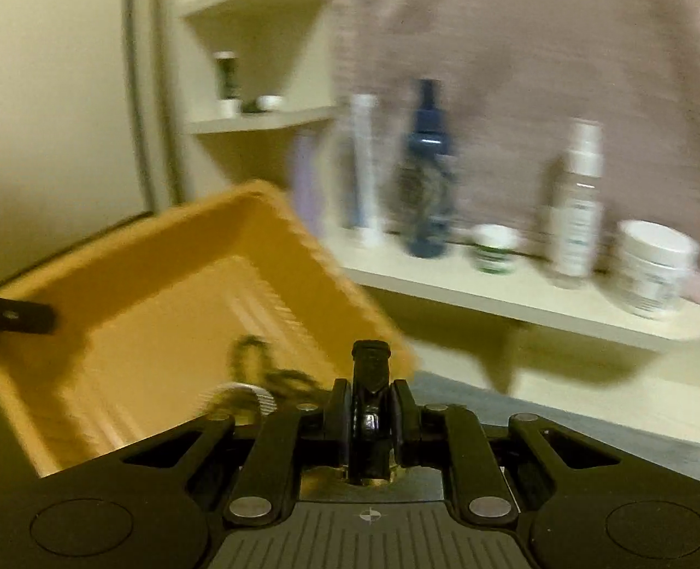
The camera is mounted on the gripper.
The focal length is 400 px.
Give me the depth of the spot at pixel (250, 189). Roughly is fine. 0.34 m, roughly.
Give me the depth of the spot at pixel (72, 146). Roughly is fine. 0.41 m, roughly.
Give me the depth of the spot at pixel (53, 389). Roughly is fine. 0.23 m, roughly.
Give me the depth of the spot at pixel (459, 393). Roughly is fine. 0.33 m, roughly.
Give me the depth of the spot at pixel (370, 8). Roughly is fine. 0.31 m, roughly.
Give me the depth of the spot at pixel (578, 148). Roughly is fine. 0.25 m, roughly.
